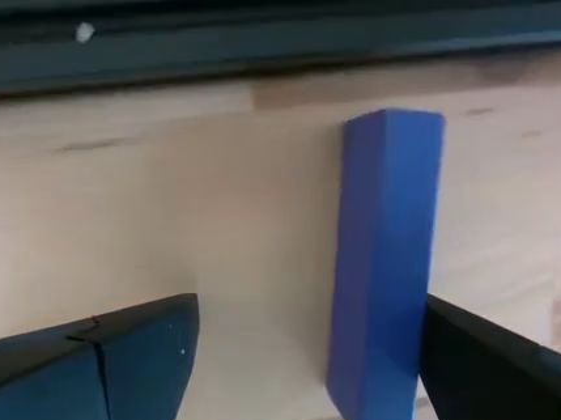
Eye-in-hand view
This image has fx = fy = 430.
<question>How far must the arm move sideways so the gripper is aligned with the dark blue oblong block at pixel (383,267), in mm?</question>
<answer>Right: 16 mm.</answer>
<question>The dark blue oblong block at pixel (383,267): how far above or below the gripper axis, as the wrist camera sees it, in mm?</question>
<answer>Up: 17 mm.</answer>
